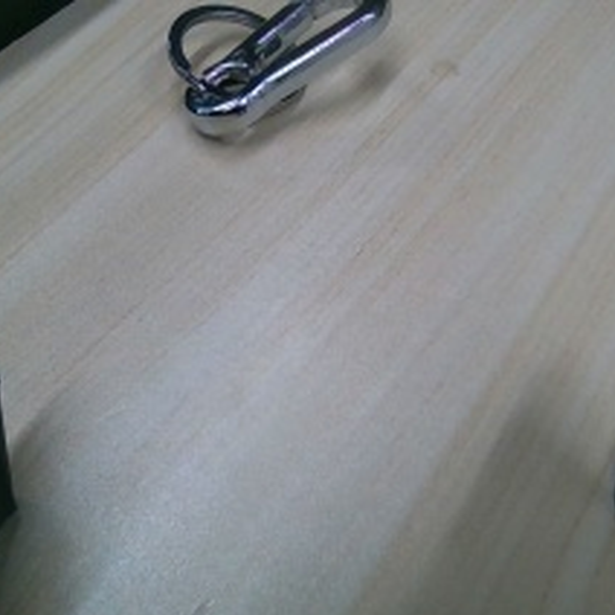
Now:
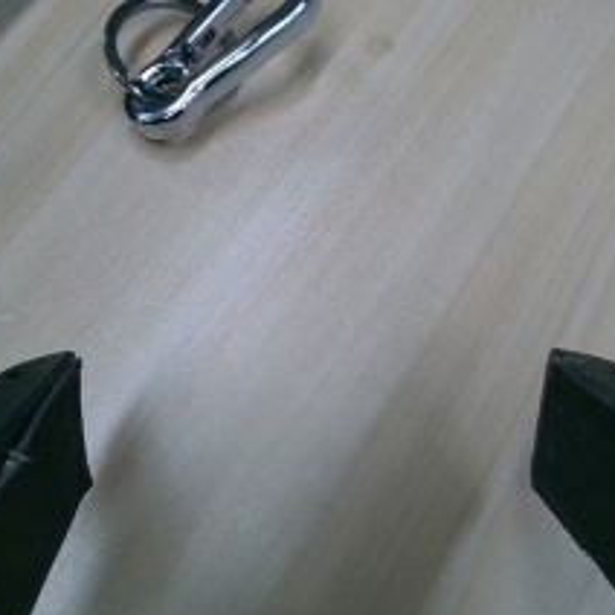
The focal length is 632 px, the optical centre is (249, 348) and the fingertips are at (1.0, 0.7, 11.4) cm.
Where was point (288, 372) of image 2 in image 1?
[354, 374]
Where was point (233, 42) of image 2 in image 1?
[296, 55]
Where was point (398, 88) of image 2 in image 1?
[466, 106]
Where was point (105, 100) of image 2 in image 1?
[164, 100]
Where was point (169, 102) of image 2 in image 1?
[230, 98]
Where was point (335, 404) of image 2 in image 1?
[408, 410]
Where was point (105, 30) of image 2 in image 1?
[170, 36]
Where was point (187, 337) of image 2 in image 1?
[239, 331]
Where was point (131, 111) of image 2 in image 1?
[191, 105]
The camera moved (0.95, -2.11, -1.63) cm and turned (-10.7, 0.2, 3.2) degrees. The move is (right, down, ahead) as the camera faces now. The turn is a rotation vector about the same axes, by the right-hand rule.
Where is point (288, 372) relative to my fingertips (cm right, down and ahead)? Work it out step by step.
Same point in image 1: (354, 374)
Lens distortion: small
With the camera's turn undone = (354, 374) rotated by (10.7, -0.2, -3.2) degrees = (351, 249)
Disparity in y = 249 - 372 = -123 px
Pixels from centre = 249 - 348 = -99 px
Depth = (focal length * move down - pixels from centre * move ahead) / disparity = (632 * (-2.11) - (-99) * (-1.63)) / (-123) = (-1333.52 - 161.37) / (-123) = -1494.89 / (-123) = 12.2 cm
Right of the camera = (x - centre x) * depth / focal length = (288 - 249) * 12.2 / 632 = 0.8 cm
Down from the camera = (y - centre y) * depth / focal length = (372 - 348) * 12.2 / 632 = 0.5 cm
Offset = (right, down, depth) - fingertips = (0.8, 0.5, 12.2) - (1.0, 0.7, 11.4) = (-0.2, -0.2, 0.8) cm
If I closed now, would that point be between the fingertips? maybe
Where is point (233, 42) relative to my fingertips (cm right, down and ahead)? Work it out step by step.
Same point in image 1: (296, 55)
Lens distortion: small
With the camera's turn undone = (296, 55) rotated by (10.7, -0.2, -3.2) degrees = (277, -106)
Disparity in y = -106 - 42 = -148 px
Pixels from centre = -106 - 348 = -454 px
Depth = (focal length * move down - pixels from centre * move ahead) / disparity = (632 * (-2.11) - (-454) * (-1.63)) / (-148) = (-1333.52 - 740.02) / (-148) = -2073.54 / (-148) = 14.0 cm
Right of the camera = (x - centre x) * depth / focal length = (233 - 249) * 14.0 / 632 = -0.4 cm
Down from the camera = (y - centre y) * depth / focal length = (42 - 348) * 14.0 / 632 = -6.8 cm
Offset = (right, down, depth) - fingertips = (-0.4, -6.8, 14.0) - (1.0, 0.7, 11.4) = (-1.4, -7.5, 2.6) cm
If I closed now, would that point be between the fingertips? no
